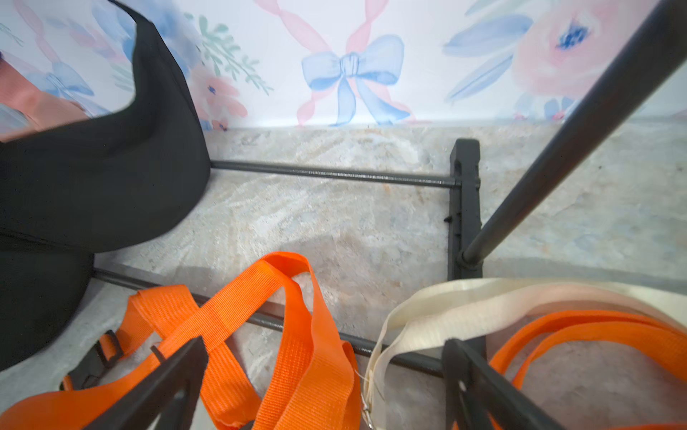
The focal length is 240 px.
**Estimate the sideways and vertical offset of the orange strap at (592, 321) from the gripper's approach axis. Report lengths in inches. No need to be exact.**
right by 9 / down by 3

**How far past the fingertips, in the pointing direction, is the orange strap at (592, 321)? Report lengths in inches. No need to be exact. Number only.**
3

